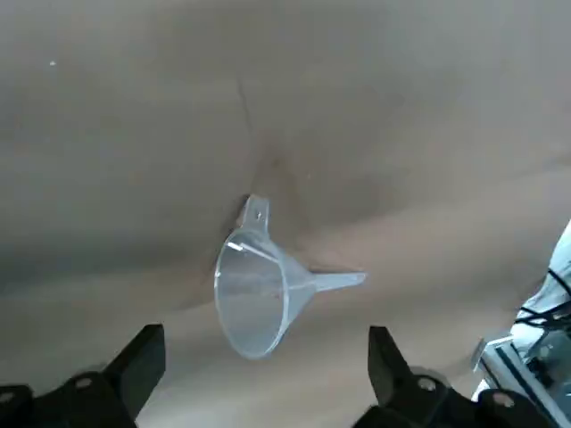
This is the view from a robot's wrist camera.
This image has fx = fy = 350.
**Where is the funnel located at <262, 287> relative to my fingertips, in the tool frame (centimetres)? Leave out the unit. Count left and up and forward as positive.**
[+1.5, -2.6, +14.0]

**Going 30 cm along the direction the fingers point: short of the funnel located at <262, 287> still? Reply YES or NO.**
NO

